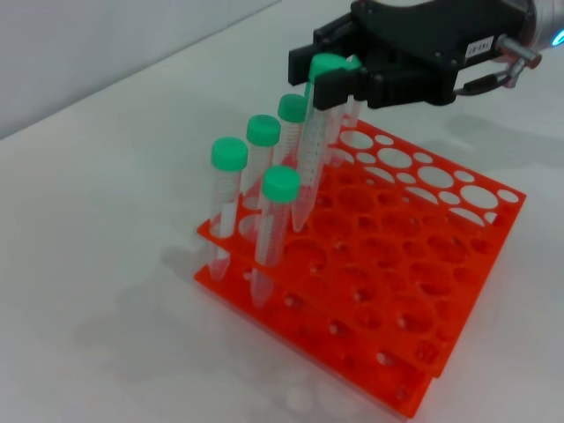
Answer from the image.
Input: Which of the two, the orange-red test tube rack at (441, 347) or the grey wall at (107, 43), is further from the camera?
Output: The grey wall
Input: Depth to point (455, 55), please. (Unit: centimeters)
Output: 30.2 centimeters
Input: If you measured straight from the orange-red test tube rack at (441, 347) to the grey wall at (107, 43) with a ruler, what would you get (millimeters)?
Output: 399 millimeters
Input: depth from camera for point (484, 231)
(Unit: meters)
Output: 0.400 meters
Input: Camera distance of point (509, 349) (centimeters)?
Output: 36.8 centimeters
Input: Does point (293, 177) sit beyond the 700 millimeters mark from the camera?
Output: No
